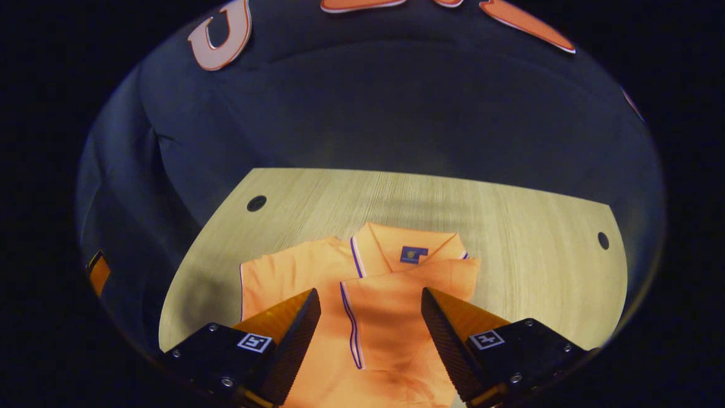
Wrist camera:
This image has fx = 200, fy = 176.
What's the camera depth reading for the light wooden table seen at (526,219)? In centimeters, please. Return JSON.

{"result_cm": 29.6}

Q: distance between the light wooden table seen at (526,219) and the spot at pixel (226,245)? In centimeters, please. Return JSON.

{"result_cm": 61.5}

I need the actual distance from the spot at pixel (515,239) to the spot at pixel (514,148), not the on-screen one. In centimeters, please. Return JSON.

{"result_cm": 18.5}

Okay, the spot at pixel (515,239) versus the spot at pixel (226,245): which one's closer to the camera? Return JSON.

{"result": "spot at pixel (515,239)"}

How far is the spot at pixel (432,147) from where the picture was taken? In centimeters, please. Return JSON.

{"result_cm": 34.2}

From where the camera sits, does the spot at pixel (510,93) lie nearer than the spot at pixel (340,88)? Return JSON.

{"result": true}

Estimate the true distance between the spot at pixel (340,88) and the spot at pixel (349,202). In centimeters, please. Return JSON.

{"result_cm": 24.2}

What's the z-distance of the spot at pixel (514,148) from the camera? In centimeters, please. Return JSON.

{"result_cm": 26.6}

